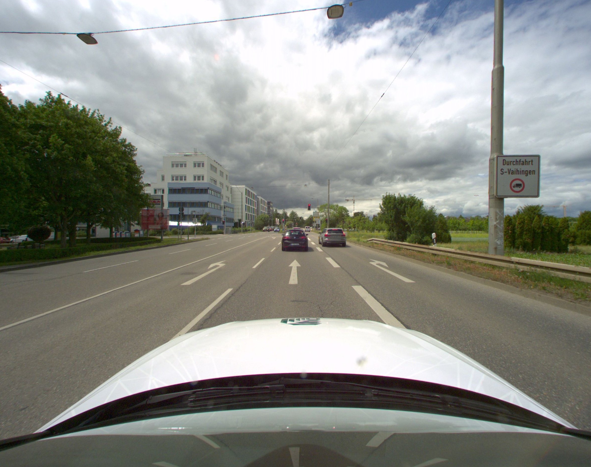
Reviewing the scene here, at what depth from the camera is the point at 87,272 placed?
901cm

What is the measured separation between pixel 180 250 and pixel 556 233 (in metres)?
37.0

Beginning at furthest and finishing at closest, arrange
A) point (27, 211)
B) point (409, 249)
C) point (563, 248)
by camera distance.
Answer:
point (563, 248) > point (27, 211) > point (409, 249)

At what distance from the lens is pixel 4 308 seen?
494cm

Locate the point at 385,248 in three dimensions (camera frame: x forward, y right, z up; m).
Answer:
(14.30, 5.35, -0.85)

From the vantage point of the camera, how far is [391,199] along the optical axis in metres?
14.7

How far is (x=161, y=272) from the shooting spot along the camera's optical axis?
8.67 m

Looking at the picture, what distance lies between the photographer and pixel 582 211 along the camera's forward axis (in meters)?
33.7

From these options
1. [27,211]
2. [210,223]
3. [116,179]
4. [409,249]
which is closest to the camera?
[409,249]

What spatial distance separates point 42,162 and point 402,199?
24241 millimetres

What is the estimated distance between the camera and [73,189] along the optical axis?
1843 centimetres

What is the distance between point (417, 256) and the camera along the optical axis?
1015 centimetres

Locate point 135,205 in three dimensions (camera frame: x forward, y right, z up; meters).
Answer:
(27.22, -18.02, 3.11)

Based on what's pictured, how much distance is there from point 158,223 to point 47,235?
12497mm

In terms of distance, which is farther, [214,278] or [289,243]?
[289,243]

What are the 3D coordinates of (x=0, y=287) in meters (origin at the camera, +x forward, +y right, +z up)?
(6.83, -8.20, -1.49)

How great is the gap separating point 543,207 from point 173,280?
46.0 metres

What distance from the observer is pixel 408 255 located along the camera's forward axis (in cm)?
1082

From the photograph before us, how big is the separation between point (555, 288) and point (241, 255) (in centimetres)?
1175

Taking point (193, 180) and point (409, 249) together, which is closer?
point (409, 249)

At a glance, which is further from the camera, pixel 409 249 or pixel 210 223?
pixel 210 223

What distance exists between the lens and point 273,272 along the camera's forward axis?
8294 mm

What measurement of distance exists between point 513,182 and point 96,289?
12019 millimetres
